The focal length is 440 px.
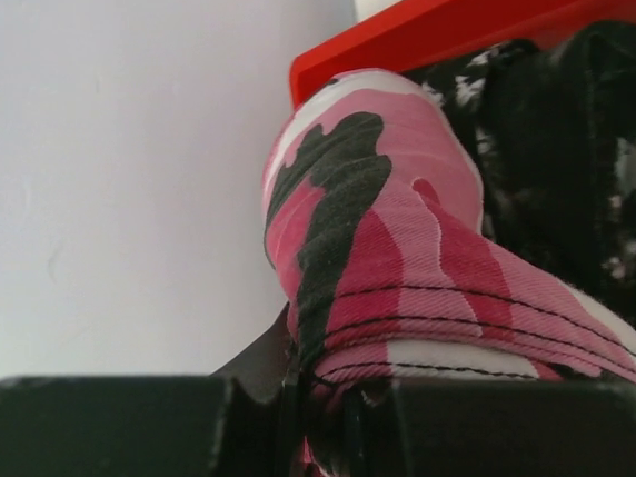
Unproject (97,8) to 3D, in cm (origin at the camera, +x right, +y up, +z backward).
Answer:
(-16.8, 17.5, -33.4)

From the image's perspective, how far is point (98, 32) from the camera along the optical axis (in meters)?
0.34

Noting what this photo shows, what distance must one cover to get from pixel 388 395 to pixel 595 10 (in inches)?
9.77

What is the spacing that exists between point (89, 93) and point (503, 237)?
31.3 cm

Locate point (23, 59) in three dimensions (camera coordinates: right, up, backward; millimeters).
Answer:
(-209, 127, -312)

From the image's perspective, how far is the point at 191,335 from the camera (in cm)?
39.6

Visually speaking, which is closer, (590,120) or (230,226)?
(590,120)

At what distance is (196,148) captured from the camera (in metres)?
0.38

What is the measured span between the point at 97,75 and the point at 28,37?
4.7 cm

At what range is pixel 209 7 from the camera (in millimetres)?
380

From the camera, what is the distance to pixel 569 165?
0.639ft

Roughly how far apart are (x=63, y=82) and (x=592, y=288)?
1.210 ft

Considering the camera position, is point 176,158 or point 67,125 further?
point 176,158

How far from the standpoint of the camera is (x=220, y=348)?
412mm

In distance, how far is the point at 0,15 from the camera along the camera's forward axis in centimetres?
30.3

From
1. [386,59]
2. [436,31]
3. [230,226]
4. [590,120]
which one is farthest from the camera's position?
[230,226]

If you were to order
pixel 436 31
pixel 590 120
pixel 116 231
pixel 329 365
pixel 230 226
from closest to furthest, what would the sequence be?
pixel 329 365
pixel 590 120
pixel 436 31
pixel 116 231
pixel 230 226

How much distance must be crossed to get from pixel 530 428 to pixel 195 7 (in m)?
0.42

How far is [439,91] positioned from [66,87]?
0.27 metres

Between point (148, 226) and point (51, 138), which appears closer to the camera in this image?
point (51, 138)

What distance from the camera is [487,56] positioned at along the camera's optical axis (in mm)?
231

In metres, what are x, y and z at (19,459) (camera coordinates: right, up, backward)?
(-0.022, -0.016, -0.031)

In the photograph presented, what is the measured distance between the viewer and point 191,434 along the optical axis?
32 mm
